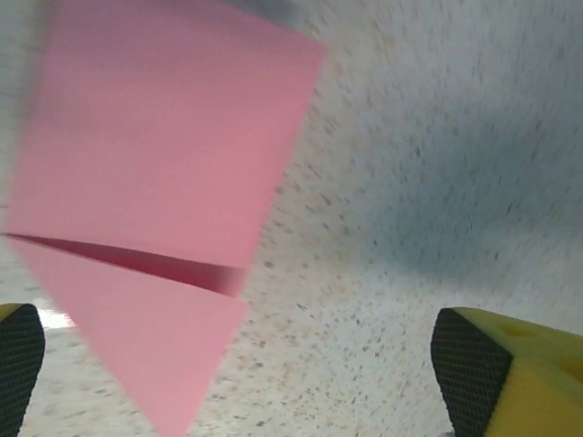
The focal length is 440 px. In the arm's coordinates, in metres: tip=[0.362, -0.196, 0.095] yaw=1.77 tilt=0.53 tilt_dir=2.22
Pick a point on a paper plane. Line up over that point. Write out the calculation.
Paper plane: at (157, 167)
Going straight down, the gripper lands at: (134, 207)
Offset right in the picture ≈ 0.010 m
Offset up in the picture ≈ 0.014 m
Picture right, in the arm's axes = (cos(yaw), sin(yaw)) = (cos(1.77), sin(1.77)) = (-0.198, 0.980)
Picture up, in the arm's axes = (-sin(yaw), cos(yaw)) = (-0.980, -0.198)
Move = offset right * picture right + offset up * picture up = 0.010 * (-0.198, 0.980) + 0.014 * (-0.980, -0.198) = (-0.016, 0.007) m
Target = tip + move = (0.362, -0.196) + (-0.016, 0.007) = (0.346, -0.189) m
Distance to move = sqrt((-0.016)^2 + 0.007^2) = 0.017 m
Lined up to begin with (within 0.02 m)? 0.017 < 0.02, so yes
